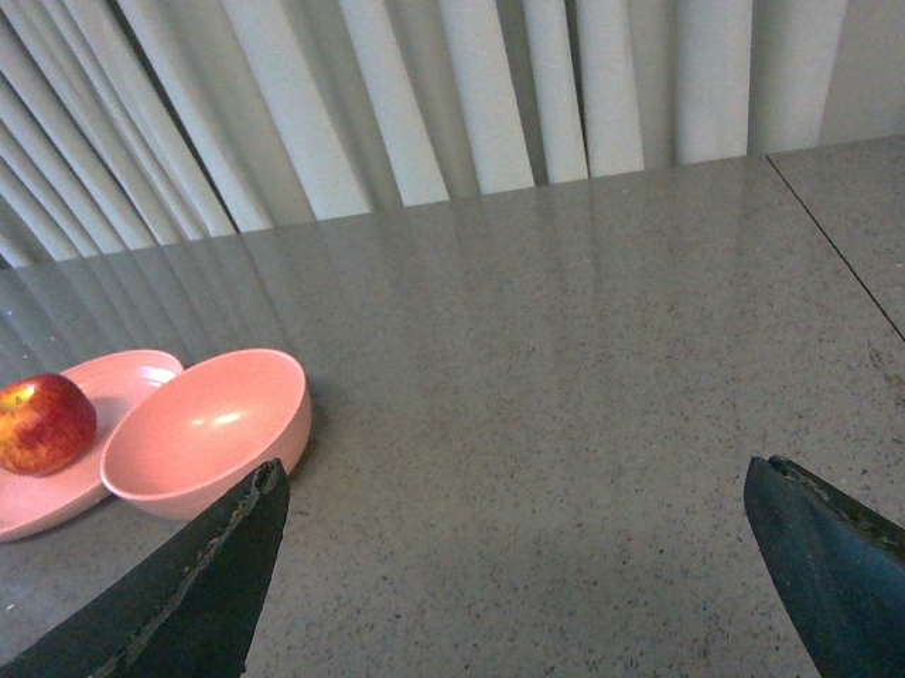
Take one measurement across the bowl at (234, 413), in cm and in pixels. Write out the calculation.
Actual span ≈ 13.0 cm
Opposite edges: (106, 483), (307, 387)
Apparent span = √((307 - 106)² + (483 - 387)²) = 223 px
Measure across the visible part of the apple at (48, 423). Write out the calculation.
Actual span ≈ 7.7 cm
Opposite edges: (48, 373), (48, 473)
Apparent span = 473 - 373 = 100 px
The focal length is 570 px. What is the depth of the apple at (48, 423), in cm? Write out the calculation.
Distance = focal length · actual span / apparent span = 570 · 7.7 / 100 = 43.9 cm
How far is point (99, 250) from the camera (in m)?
0.866
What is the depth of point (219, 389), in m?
0.428
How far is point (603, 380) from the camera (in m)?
0.391
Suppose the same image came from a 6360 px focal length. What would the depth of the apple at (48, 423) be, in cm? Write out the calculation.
Distance = focal length · actual span / apparent span = 6360 · 7.7 / 100 = 489.7 cm
